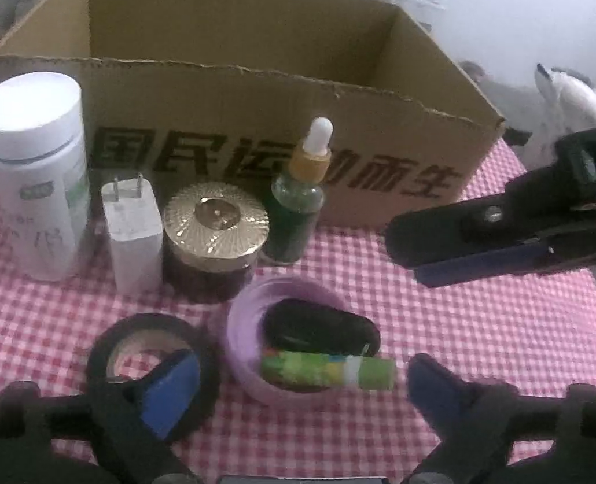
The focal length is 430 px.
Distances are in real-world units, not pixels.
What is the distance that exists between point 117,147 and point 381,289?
18.3cm

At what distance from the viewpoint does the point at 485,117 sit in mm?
266

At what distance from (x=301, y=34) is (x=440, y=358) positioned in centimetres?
31.9

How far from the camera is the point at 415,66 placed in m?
0.350

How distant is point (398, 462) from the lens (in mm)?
201

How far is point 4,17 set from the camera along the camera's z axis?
1038mm

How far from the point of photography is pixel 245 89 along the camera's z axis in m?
0.207

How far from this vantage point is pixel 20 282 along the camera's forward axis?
0.212 meters

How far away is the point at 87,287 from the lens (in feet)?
0.733

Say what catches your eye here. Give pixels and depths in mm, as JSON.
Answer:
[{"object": "pink-and-white gingham cloth", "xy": [474, 316], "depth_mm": 285}, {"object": "green dropper bottle", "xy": [298, 205], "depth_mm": 235}, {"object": "gold-lidded dark jar", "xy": [212, 247], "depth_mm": 212}, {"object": "black tape roll", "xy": [151, 339], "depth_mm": 206}, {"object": "lilac bowl", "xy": [249, 339], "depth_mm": 219}, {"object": "white plastic bottle", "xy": [32, 165], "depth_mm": 159}]

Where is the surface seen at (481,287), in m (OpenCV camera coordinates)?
(0.138, 0.033, 0.306)

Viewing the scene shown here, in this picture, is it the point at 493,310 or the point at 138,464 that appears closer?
the point at 138,464

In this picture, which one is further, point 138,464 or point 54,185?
point 54,185

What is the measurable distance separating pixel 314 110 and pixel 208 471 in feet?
0.616

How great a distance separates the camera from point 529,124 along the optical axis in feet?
6.001

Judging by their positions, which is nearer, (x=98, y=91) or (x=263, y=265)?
(x=98, y=91)

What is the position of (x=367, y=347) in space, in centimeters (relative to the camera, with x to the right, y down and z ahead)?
(3.5, 5.3, 21.2)

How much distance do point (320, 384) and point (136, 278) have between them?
11.0 cm
